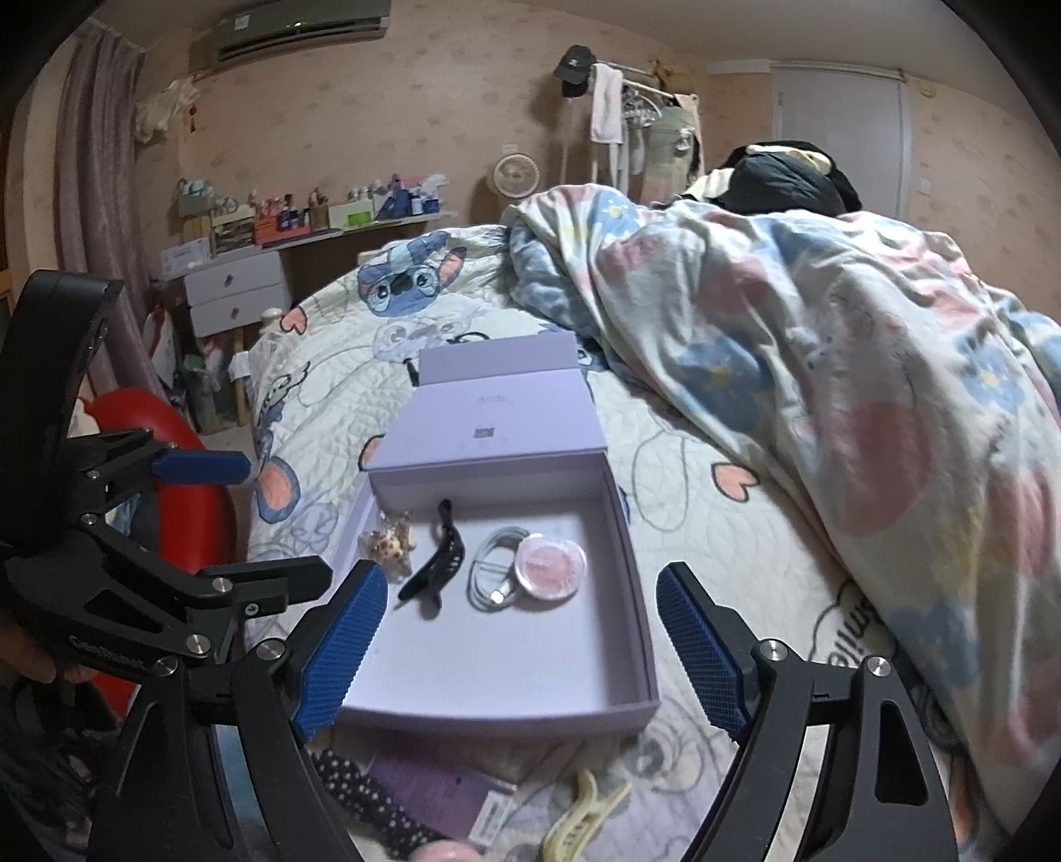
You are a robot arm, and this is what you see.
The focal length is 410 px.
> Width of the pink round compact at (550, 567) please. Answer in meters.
Roughly 0.055 m
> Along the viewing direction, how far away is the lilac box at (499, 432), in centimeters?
Roughly 39.0 cm
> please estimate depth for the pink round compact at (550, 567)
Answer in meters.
Roughly 0.304 m
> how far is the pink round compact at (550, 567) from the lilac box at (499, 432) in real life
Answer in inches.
Roughly 5.7 in
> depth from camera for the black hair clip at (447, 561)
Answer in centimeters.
Roughly 31.8 cm
